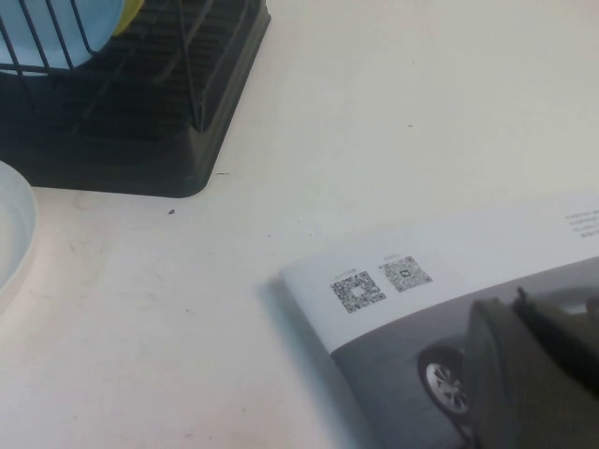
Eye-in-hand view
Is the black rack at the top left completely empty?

No, it isn't

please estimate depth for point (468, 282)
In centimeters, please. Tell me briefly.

Somewhere near 27.6cm.

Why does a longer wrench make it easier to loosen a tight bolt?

A longer handle gives more leverage, so the same push produces more torque.

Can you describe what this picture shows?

A pale tabletop holds a black rack with a blue plate in it, part of a white round object at the left edge, and a printed item with QR codes and a picture of a car wheel, with a dark gripper at the lower right.

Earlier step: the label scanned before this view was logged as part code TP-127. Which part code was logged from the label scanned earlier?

TP-127

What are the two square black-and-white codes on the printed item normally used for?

Scanning to open a link or information

